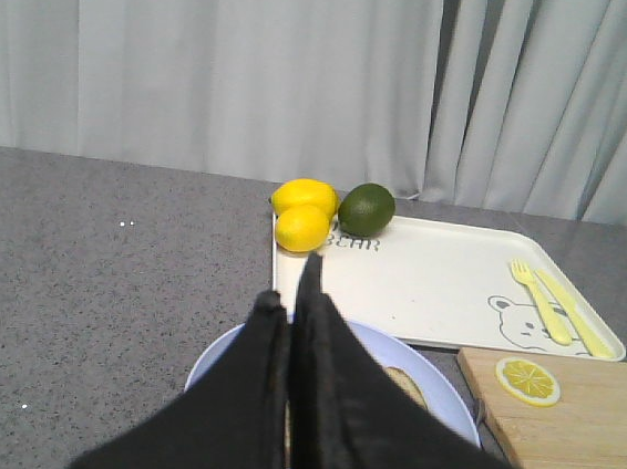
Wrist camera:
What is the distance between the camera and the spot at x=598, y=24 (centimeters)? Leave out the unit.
75.0
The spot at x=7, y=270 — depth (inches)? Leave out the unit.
20.9
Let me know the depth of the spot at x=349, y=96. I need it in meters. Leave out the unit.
0.767
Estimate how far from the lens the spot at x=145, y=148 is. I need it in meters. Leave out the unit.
0.779
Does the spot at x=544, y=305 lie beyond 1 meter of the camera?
No
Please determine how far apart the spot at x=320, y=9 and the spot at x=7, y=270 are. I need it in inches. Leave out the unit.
19.1
